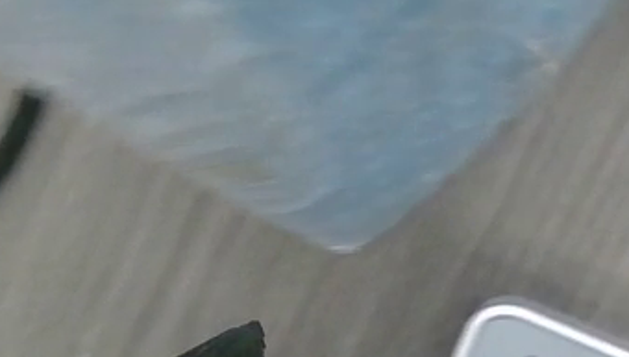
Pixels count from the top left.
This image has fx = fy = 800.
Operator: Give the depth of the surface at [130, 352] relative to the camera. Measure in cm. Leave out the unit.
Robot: 24.2
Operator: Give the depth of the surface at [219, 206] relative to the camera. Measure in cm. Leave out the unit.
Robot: 23.6
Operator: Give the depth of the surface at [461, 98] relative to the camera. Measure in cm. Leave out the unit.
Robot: 17.0
